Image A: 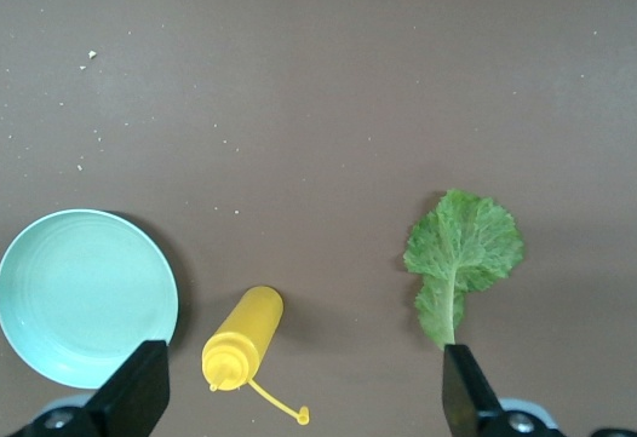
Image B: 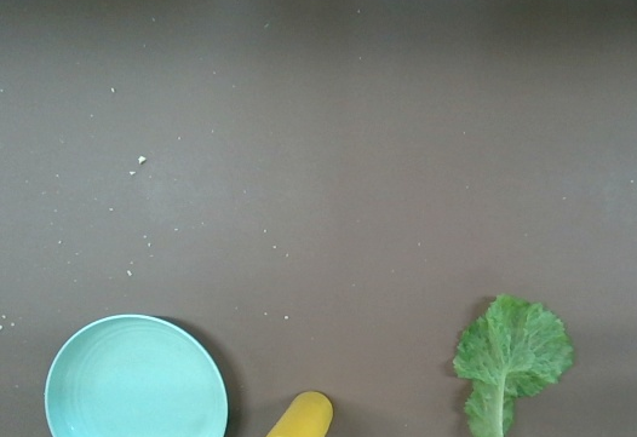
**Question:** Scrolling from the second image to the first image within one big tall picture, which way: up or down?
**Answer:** Down

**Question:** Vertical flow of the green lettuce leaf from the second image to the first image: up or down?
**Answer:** Up

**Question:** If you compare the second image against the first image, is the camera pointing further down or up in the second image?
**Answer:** Up

